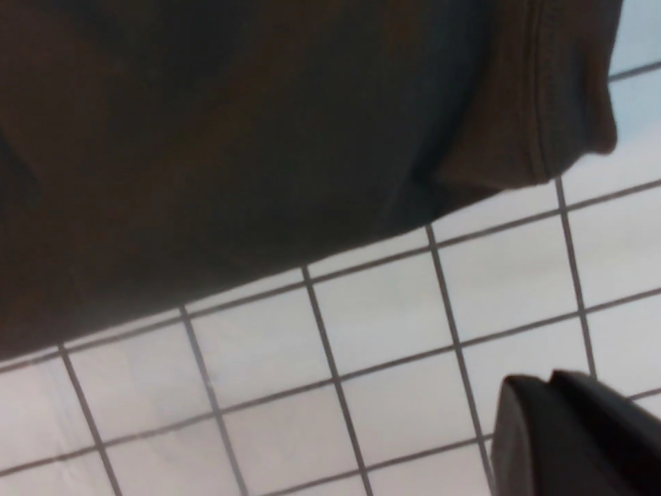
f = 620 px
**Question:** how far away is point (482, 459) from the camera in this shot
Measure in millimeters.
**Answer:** 239 millimeters

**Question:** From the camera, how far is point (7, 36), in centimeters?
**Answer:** 20.0 centimeters

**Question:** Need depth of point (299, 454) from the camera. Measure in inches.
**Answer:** 9.3 inches

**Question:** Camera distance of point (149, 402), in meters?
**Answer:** 0.231 meters

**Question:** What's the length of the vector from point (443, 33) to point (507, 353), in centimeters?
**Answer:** 11.5 centimeters

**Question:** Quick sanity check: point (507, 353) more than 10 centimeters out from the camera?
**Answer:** yes

